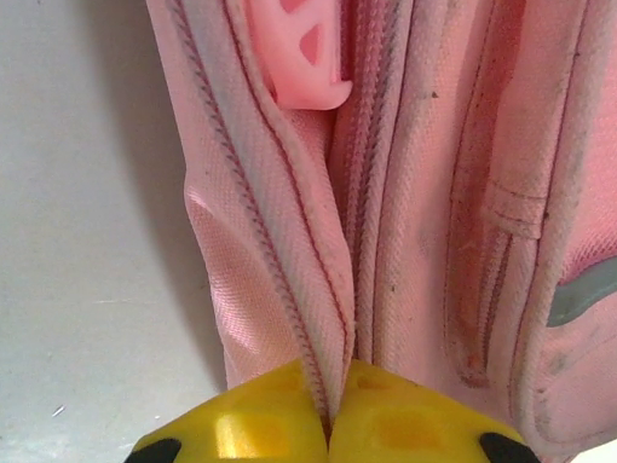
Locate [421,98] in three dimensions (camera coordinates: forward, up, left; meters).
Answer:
(0.090, 0.026, -0.022)

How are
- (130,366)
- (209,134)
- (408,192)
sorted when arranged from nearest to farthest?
(209,134)
(408,192)
(130,366)

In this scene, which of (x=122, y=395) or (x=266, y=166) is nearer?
(x=266, y=166)

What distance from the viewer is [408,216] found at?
0.323 ft

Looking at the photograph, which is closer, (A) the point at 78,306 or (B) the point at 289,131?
(B) the point at 289,131

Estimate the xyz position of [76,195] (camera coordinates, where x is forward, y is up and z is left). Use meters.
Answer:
(0.100, 0.008, 0.049)

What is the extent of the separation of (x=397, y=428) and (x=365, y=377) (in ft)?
0.040

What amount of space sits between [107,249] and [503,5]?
0.339 ft

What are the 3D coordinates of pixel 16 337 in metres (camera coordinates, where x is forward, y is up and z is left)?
(0.099, -0.022, 0.059)

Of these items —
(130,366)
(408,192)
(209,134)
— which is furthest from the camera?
(130,366)

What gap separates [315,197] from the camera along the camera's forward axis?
0.266 feet

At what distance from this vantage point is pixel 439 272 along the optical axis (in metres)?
0.122

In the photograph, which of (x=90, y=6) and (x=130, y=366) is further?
(x=130, y=366)

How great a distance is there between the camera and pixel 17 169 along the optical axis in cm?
9.1

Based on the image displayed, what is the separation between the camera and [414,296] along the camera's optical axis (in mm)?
115

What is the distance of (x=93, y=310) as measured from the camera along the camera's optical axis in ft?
0.358

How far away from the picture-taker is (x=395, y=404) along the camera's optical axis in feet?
0.241

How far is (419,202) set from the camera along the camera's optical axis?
103 millimetres

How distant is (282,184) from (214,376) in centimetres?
8.3

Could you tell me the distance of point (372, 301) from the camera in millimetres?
102

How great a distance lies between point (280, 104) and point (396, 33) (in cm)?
2.5

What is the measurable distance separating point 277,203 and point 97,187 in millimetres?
48

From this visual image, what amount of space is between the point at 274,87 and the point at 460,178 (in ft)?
0.184
